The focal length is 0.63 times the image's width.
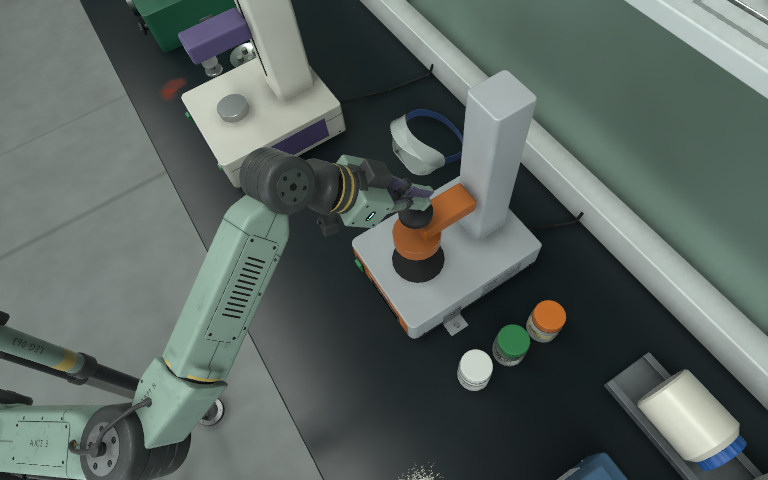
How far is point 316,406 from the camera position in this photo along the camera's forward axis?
89.3 centimetres

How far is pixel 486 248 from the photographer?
924 mm

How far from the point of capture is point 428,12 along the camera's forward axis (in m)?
1.226

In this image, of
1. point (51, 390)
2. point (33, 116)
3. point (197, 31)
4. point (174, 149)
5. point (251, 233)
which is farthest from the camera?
point (33, 116)

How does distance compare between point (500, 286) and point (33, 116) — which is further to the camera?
point (33, 116)

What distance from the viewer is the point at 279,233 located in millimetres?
564

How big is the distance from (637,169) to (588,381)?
1.280 feet

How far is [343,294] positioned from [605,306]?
510mm

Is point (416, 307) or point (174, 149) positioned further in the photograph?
point (174, 149)

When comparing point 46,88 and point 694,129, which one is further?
point 46,88

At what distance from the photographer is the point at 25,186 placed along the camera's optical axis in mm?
2306

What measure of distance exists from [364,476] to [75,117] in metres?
2.487

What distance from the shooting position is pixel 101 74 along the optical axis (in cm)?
262.5

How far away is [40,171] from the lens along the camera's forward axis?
2.341 meters

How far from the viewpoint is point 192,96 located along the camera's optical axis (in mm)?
1152

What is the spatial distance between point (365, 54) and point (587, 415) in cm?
101.0

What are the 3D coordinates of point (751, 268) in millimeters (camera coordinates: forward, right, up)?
(772, 581, -45)

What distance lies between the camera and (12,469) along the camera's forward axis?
639mm

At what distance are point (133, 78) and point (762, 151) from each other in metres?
1.421

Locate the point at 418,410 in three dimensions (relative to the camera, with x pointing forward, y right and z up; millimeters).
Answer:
(875, 62, -306)

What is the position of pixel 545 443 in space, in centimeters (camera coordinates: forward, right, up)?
(83.2, 27.5, -34.7)

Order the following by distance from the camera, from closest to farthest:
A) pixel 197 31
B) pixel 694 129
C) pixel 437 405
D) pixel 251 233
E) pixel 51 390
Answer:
pixel 251 233 → pixel 694 129 → pixel 437 405 → pixel 197 31 → pixel 51 390

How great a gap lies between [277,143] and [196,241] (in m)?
1.170
